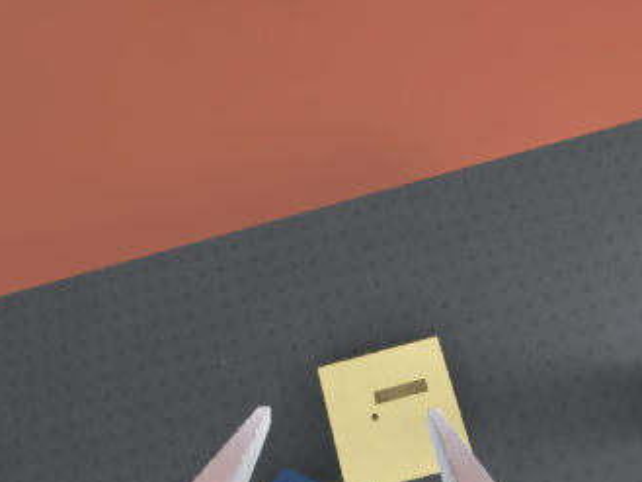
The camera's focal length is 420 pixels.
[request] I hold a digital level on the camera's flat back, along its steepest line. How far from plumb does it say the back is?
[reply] 75°
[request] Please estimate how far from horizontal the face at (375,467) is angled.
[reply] 0°
